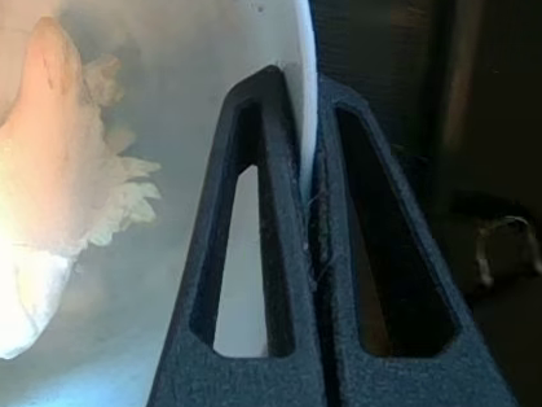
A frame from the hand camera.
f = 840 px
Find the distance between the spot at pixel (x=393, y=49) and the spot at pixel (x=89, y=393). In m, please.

0.088 meters

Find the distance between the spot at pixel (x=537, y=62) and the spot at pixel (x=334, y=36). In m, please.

0.040 meters

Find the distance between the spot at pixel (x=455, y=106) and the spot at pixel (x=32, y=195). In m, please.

0.085 meters

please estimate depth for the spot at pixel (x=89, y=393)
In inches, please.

6.1 inches

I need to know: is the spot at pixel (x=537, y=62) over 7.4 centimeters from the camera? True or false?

true

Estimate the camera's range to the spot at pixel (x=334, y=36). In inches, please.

6.4 inches

